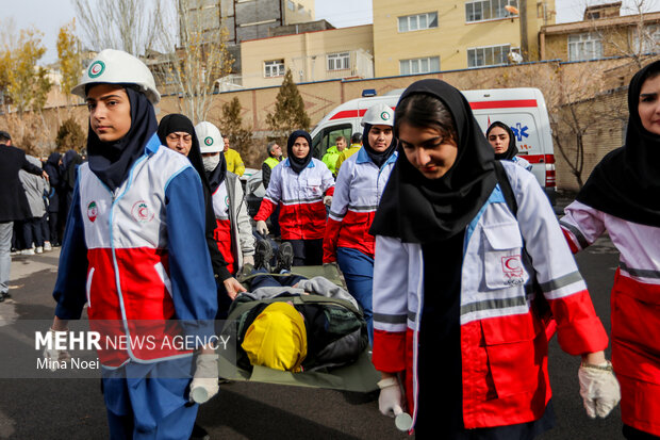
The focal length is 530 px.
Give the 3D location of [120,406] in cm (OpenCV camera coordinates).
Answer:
(-91, 81, 229)

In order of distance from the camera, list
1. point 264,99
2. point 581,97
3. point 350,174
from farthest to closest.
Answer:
point 264,99, point 581,97, point 350,174

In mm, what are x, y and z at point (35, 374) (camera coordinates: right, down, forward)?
(-2849, 1494, 5086)

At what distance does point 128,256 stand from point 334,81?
29.6 m

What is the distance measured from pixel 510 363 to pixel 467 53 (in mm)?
35882

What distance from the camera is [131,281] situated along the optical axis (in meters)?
2.27

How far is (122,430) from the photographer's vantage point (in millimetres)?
2346

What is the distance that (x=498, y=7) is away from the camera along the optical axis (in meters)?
33.7

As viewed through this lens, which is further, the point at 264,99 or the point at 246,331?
the point at 264,99

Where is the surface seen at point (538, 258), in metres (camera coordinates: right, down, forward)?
(0.78, 0.14, 1.97)

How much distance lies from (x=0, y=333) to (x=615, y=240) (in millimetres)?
6620

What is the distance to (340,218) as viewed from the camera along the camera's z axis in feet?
15.6

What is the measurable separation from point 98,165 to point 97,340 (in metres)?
0.79

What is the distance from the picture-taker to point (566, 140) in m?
20.9

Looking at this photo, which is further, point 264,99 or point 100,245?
point 264,99

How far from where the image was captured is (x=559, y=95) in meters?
21.7

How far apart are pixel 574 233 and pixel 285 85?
2662 cm

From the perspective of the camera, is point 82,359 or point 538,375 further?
point 82,359

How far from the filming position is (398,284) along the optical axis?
2.10 metres

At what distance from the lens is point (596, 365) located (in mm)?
1906

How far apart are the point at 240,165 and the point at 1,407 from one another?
24.7ft

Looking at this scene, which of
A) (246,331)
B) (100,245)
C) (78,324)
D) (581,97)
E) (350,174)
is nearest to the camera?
(100,245)

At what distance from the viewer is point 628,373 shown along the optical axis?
231 cm
